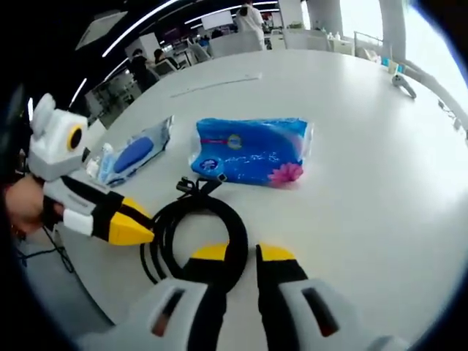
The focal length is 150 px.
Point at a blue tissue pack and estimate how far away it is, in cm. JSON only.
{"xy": [251, 151], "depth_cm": 17.7}
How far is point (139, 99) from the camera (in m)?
0.65
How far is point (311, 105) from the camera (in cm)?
22.7
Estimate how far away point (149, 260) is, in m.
0.13
